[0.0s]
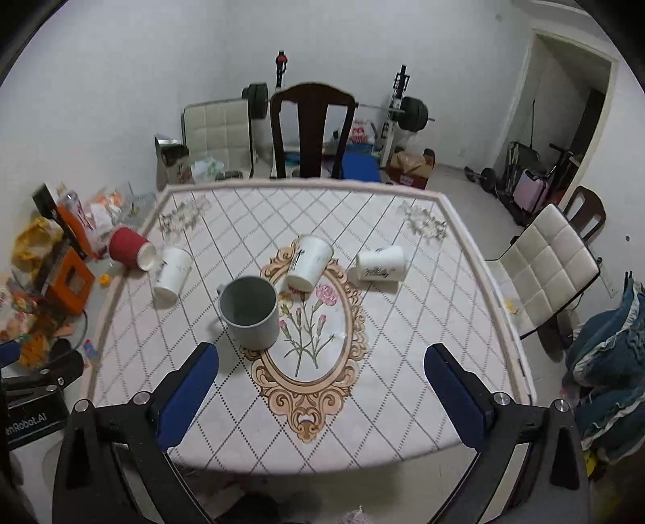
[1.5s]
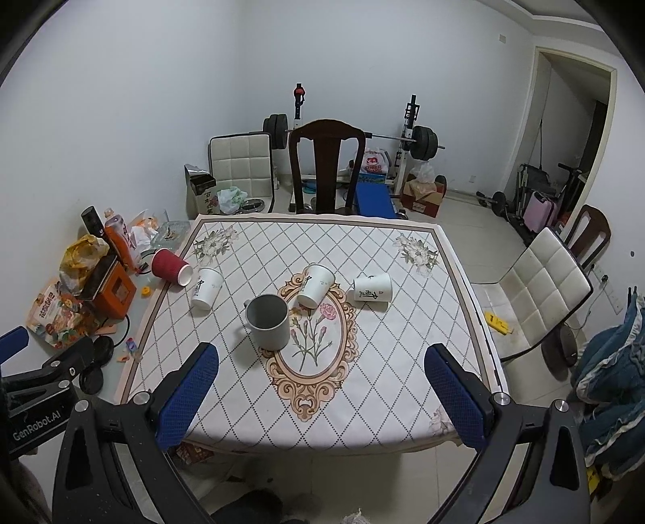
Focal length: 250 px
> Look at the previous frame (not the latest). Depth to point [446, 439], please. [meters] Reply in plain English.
0.31 m or so.
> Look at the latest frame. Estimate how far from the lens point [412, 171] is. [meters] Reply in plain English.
Looks like 2.11 m.
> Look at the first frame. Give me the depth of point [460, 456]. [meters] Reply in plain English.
I'd estimate 0.79 m.
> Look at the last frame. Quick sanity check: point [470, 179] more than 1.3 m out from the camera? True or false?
True
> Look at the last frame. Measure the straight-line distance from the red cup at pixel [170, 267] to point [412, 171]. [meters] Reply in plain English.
2.20 m
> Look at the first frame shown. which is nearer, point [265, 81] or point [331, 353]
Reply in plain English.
Looks like point [331, 353].
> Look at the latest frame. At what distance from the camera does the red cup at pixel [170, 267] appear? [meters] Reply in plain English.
Close to 0.59 m.
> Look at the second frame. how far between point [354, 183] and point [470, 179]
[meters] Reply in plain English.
Around 2.00 m, point to point.
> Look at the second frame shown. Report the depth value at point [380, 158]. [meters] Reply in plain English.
Roughly 2.04 m from the viewpoint.
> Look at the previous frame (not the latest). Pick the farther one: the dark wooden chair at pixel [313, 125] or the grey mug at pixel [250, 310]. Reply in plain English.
The dark wooden chair is more distant.
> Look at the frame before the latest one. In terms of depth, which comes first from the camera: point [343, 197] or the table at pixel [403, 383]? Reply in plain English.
Closer: the table at pixel [403, 383]
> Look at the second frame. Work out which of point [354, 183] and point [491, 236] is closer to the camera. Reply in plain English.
It looks like point [354, 183] is nearer.
